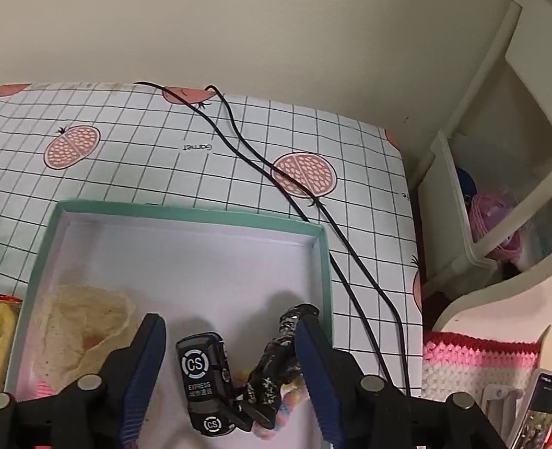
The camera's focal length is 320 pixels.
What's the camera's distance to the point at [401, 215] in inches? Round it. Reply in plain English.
The estimated depth of the point at [401, 215] from the camera is 12 inches.

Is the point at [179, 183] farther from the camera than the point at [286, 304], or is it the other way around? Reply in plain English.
Of the point at [179, 183] and the point at [286, 304], the one farther from the camera is the point at [179, 183].

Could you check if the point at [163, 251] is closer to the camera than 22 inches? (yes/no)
yes

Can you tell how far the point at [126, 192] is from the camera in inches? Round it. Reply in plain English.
The point at [126, 192] appears at a camera distance of 11 inches.

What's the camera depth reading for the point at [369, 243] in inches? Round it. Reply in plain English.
Along the camera's viewing axis, the point at [369, 243] is 12 inches out.

